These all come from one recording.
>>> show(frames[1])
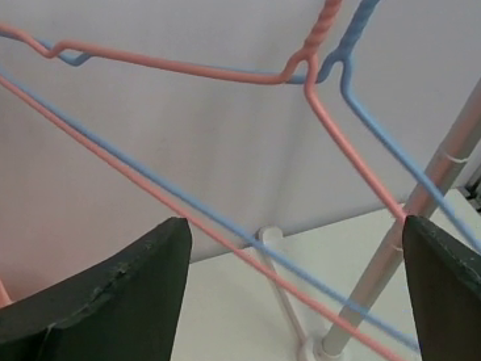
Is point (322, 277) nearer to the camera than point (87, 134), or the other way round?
Point (87, 134).

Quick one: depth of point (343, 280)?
Approx. 688 mm.

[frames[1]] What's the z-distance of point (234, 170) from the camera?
Approx. 578 mm.

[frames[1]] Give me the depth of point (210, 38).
Approx. 432 mm.

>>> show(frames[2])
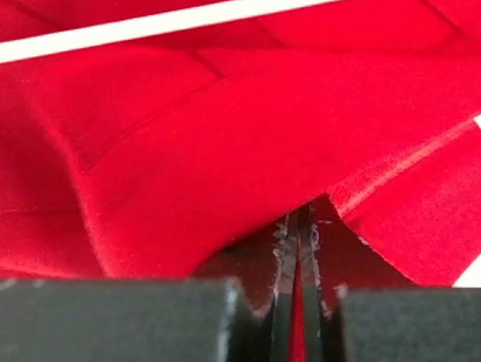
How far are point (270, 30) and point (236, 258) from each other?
Approx. 104 mm.

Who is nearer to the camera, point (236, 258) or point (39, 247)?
Point (236, 258).

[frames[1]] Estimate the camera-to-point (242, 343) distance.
Approx. 607 mm.

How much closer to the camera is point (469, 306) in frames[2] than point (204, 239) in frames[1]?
620 mm.

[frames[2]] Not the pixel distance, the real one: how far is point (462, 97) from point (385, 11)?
Approx. 39 mm.

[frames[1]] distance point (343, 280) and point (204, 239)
Approx. 197 mm.

